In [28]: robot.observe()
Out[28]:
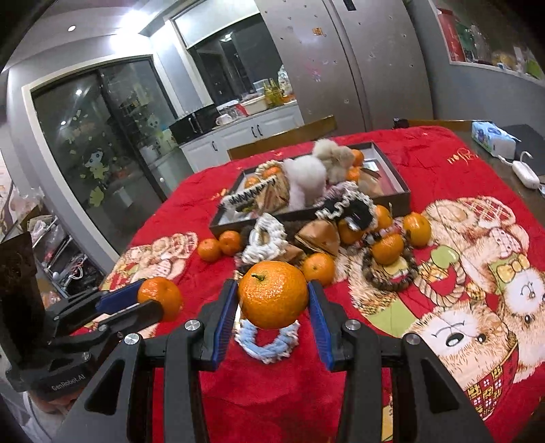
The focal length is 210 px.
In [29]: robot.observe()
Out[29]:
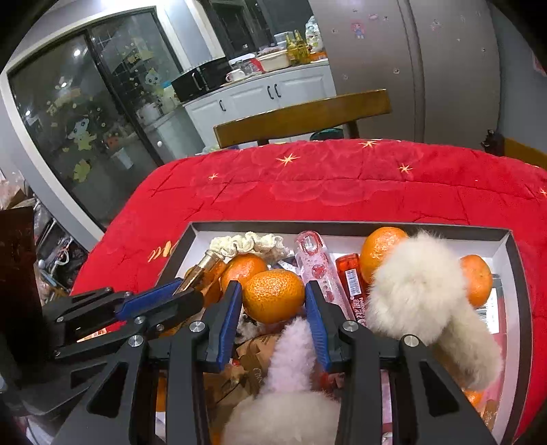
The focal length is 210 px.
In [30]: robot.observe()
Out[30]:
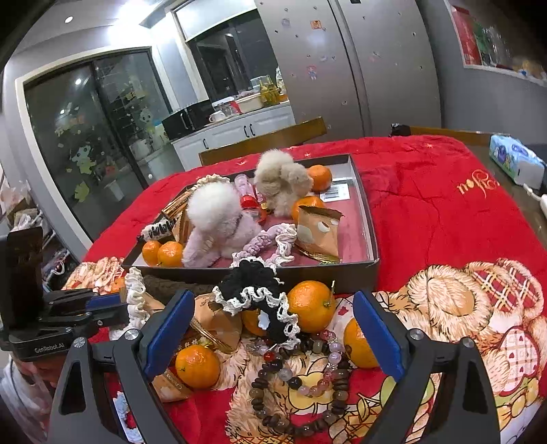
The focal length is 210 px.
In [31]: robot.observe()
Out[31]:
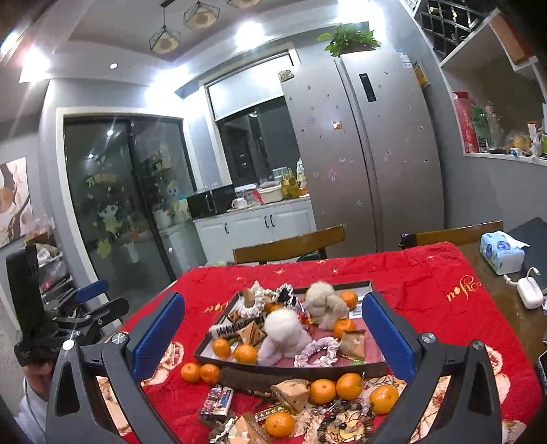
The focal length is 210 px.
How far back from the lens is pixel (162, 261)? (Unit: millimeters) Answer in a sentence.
It's about 1909 millimeters away.
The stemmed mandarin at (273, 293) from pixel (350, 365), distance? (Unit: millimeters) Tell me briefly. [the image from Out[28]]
Estimated: 53 millimeters.
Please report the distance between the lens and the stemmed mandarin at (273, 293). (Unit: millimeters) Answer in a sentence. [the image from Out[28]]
I'd estimate 103 millimeters.
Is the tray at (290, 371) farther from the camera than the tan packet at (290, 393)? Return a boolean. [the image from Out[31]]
True
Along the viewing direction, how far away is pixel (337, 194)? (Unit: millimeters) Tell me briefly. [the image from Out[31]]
About 1255 millimeters.
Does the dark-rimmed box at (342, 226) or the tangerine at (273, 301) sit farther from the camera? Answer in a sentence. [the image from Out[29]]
It would be the dark-rimmed box.
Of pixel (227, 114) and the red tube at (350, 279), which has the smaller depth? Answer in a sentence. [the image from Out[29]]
That would be the red tube at (350, 279).
